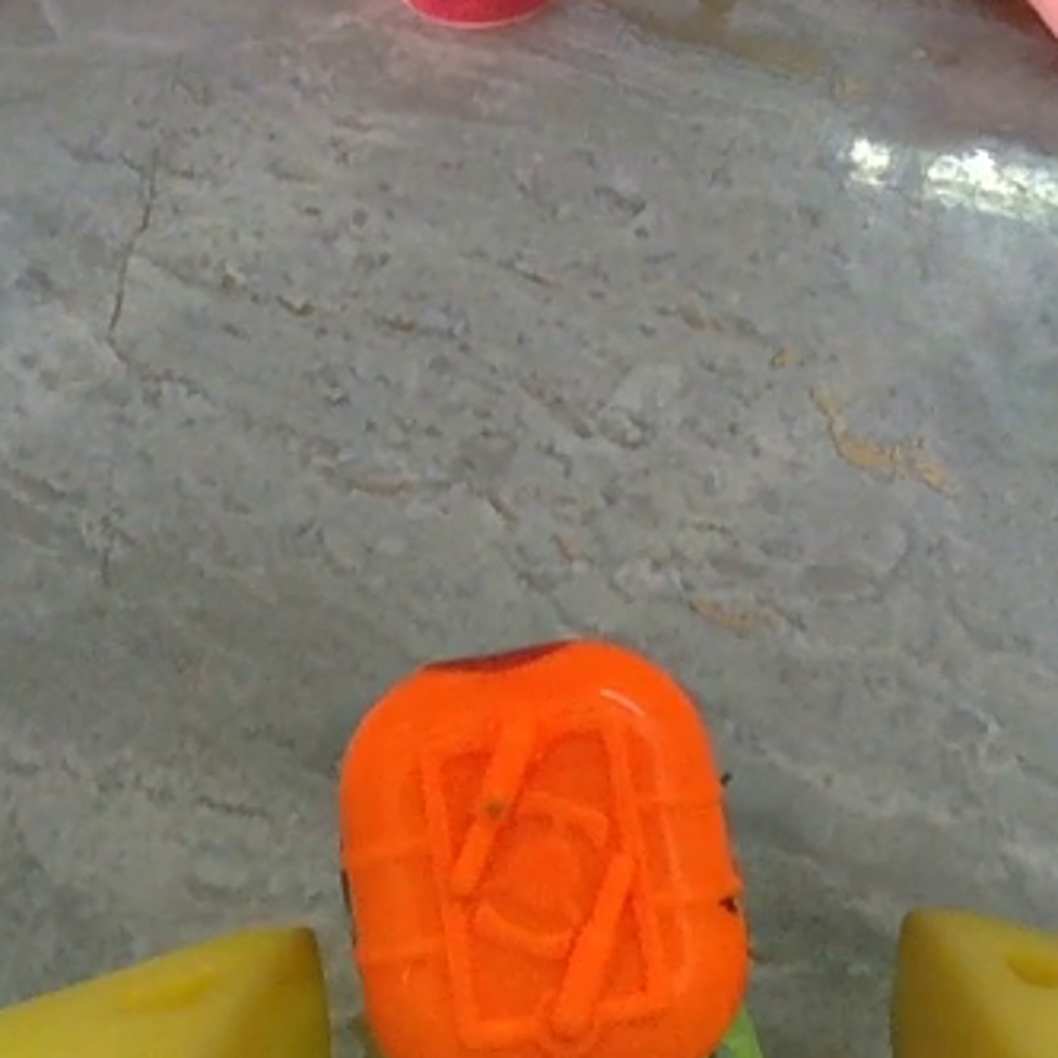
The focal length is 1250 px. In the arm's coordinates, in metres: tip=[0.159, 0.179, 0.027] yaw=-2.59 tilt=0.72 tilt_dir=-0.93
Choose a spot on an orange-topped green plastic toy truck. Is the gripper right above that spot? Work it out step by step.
Orange-topped green plastic toy truck: at (535, 827)
Where the gripper would land: (612, 979)
Offset right in the picture ≈ -0.003 m
Offset up in the picture ≈ 0.010 m
Picture right, in the arm's axes = (cos(yaw), sin(yaw)) = (cos(-2.59), sin(-2.59)) = (-0.852, -0.524)
Picture up, in the arm's axes = (-sin(yaw), cos(yaw)) = (0.524, -0.852)
Move = offset right · picture right + offset up · picture up = -0.003 · (-0.852, -0.524) + 0.010 · (0.524, -0.852) = (0.008, -0.007) m
Target = tip + move = (0.159, 0.179) + (0.008, -0.007) = (0.167, 0.172) m
Distance to move = √(0.008² + (-0.007)²) = 0.011 m
Lined up (within 0.02 m)? 0.011 < 0.02, so yes
